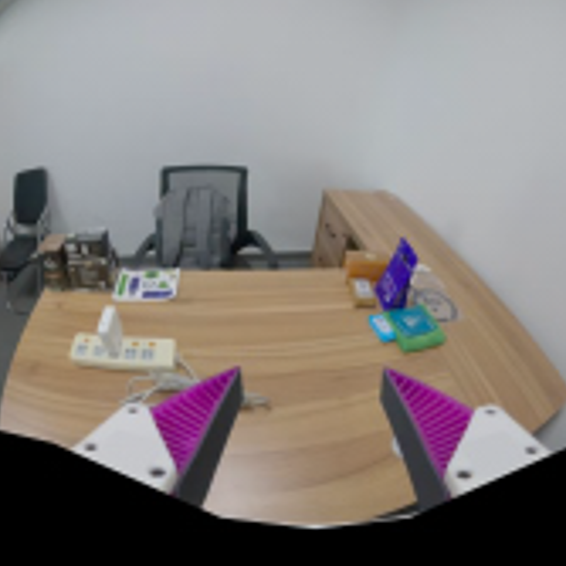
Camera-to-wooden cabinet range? Depth: 124.9 cm.
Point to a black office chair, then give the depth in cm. (238, 198), 130.5 cm
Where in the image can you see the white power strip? (137, 354)
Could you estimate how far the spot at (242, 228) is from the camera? Maybe 135.2 cm.
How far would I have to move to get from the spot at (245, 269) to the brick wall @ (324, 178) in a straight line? No brick wall in view, so I can't say.
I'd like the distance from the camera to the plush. I can't find the plush in this picture.
